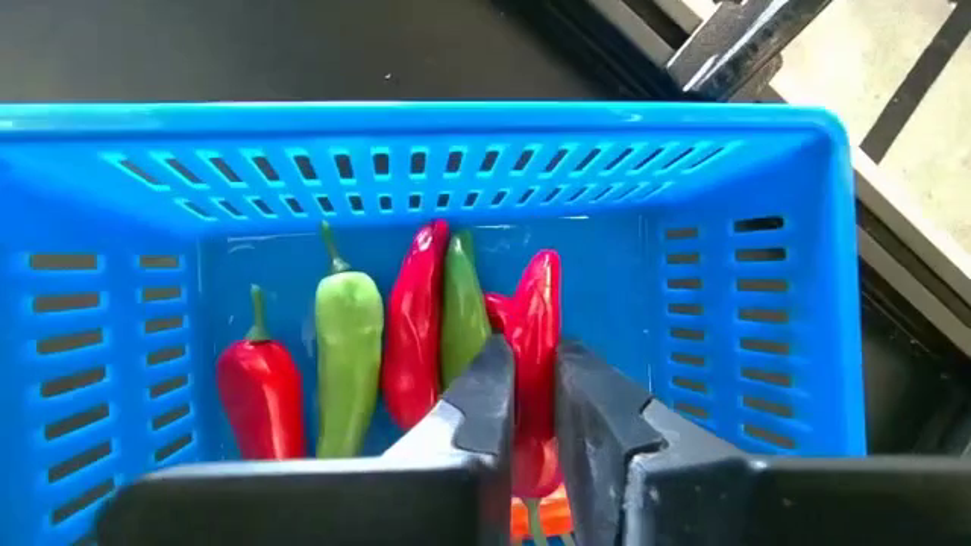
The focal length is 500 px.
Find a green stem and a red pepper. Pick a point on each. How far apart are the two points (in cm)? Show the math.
Green stem: pixel (258, 334), depth ≈ 12.0 cm
Red pepper: pixel (258, 376), depth ≈ 11.2 cm
Difference across the image ≈ 1.0 cm
Depth difference = 12.0 - 11.2 = 0.8 cm
Distance = sqrt(difference across the image^2 + depth difference^2) = sqrt(1.0^2 + 0.8^2) = 1.3 cm
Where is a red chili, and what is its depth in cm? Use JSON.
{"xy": [524, 316], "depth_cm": 10.8}
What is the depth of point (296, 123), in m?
0.08
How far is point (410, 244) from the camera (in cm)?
13.6
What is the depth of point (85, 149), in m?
0.07
